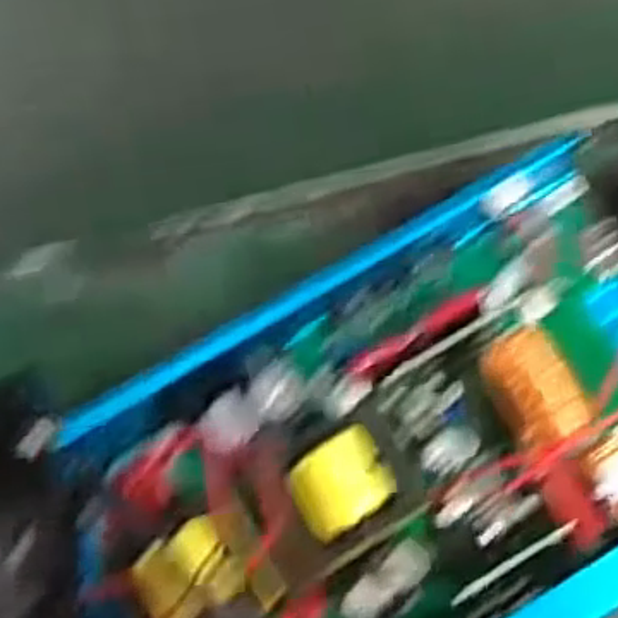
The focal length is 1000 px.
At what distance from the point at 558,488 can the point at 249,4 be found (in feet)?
3.462

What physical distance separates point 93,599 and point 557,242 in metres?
0.212

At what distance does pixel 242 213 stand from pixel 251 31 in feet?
3.020

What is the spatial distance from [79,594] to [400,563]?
10.6cm

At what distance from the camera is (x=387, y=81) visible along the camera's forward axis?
54.87 inches

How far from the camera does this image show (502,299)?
0.374m

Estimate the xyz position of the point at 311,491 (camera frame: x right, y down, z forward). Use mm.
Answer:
(1, 62, 337)

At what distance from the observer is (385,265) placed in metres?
0.379

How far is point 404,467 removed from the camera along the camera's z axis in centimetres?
34.6

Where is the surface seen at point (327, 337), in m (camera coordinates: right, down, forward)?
(0.007, 0.011, 0.383)

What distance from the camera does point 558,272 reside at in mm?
378

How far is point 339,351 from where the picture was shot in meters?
0.383

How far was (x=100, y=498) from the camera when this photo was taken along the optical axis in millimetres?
334

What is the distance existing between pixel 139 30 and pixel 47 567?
1234 mm

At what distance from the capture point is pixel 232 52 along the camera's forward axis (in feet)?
4.296

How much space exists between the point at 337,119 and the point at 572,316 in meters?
1.011

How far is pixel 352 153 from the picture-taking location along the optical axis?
1404 mm

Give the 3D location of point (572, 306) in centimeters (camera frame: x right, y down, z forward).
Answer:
(10.4, -0.1, 38.5)
